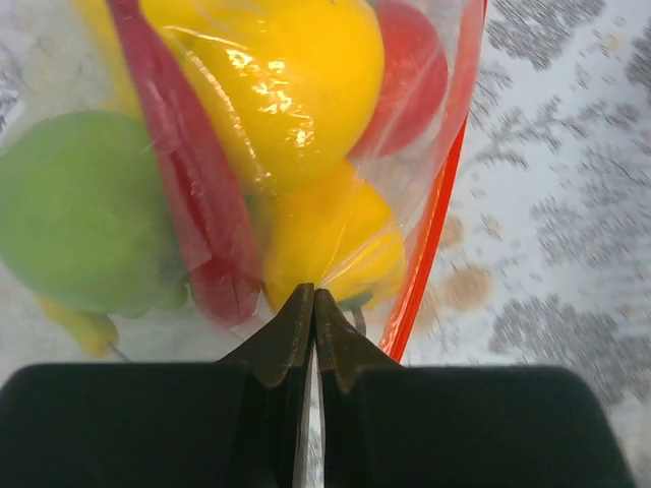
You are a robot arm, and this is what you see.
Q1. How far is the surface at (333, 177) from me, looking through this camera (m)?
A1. 0.188 meters

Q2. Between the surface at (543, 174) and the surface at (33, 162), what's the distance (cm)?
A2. 30.3 centimeters

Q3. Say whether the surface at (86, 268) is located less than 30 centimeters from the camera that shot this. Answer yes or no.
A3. Yes

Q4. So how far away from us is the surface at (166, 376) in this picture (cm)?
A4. 3.2 centimeters

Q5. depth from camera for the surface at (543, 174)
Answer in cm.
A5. 25.6 centimeters

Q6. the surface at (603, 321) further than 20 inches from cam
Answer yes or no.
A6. No

